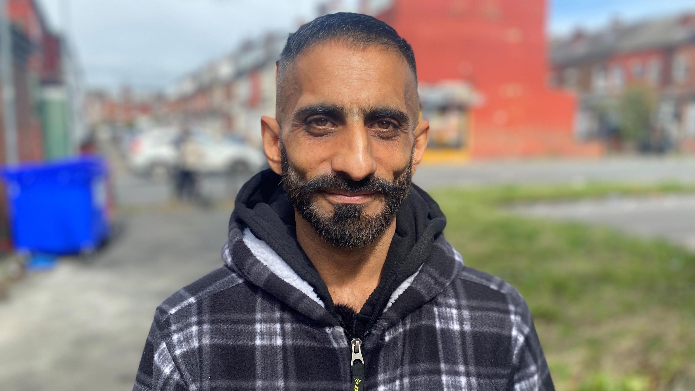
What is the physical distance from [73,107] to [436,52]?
18946 millimetres

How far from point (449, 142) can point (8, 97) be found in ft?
72.8

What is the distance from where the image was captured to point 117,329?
17.2ft

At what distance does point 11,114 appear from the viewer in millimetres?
8742

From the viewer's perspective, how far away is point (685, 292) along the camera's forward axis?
521 cm

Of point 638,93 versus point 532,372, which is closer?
point 532,372

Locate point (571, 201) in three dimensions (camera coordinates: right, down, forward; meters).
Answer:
(5.25, 0.13, 12.42)

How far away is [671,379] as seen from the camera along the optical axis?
146 inches

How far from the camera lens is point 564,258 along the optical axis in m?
6.72

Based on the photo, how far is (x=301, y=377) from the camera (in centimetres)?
137

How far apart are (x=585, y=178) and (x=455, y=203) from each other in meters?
9.34

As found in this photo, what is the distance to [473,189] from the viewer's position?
44.8 feet

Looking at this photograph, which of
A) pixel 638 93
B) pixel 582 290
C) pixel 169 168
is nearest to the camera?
pixel 582 290

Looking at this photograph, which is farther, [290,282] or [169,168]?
[169,168]

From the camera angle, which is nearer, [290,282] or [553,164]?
[290,282]

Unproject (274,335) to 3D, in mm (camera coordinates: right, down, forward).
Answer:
(-193, 368, 1396)

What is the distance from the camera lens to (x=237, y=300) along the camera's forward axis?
142 cm

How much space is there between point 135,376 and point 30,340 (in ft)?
5.29

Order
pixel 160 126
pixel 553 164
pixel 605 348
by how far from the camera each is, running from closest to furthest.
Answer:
pixel 605 348 → pixel 553 164 → pixel 160 126

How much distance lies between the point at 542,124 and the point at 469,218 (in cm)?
2291

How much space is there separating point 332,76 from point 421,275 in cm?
60

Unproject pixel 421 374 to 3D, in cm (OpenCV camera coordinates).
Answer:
(20, 49, 144)

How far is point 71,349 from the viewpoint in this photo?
15.8 ft
